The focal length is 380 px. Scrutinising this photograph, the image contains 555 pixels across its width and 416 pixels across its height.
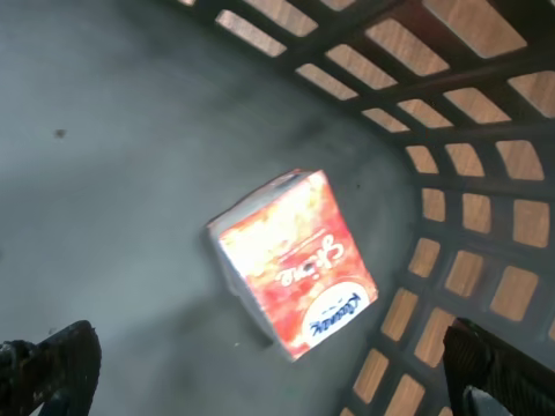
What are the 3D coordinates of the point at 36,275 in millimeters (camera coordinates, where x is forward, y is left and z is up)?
(147, 96, -27)

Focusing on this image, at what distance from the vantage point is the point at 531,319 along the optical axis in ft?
0.446

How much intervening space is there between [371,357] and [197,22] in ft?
0.567

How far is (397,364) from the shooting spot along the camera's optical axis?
6.88 inches

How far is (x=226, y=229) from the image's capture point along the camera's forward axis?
0.146m

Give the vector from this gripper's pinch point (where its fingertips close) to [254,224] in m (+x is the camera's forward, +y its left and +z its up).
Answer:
(0.051, 0.007, 0.027)

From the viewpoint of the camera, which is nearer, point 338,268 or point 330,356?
point 338,268

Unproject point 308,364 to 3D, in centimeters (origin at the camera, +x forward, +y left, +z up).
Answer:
(19.5, -1.6, -8.2)

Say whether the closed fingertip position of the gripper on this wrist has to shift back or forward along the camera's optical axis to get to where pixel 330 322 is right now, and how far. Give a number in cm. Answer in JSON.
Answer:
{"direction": "forward", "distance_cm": 7.2}

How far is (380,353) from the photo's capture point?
0.604 feet

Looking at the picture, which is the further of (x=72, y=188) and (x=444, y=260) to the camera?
(x=444, y=260)

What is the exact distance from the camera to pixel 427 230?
7.22 inches

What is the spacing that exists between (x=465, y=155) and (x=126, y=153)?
13.8cm

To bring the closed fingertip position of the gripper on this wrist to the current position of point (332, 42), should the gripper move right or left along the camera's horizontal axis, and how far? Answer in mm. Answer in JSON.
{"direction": "right", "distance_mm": 20}

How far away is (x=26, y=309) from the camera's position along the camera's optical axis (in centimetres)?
14.8

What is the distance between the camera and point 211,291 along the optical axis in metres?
0.173

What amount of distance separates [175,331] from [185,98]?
0.338ft

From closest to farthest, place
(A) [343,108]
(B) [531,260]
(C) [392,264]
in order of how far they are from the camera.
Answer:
(B) [531,260], (A) [343,108], (C) [392,264]

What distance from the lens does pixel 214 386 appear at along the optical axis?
18.2 centimetres

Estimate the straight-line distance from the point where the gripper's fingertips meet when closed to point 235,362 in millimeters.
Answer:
99

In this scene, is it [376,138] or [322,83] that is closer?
[322,83]

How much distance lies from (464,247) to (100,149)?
0.159 meters

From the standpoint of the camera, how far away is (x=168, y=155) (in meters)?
0.157

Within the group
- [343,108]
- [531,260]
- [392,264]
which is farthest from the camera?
[392,264]

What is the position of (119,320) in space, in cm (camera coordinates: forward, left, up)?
(16.1, 6.8, -4.9)

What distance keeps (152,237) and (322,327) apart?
0.084m

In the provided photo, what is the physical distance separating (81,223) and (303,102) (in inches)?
4.24
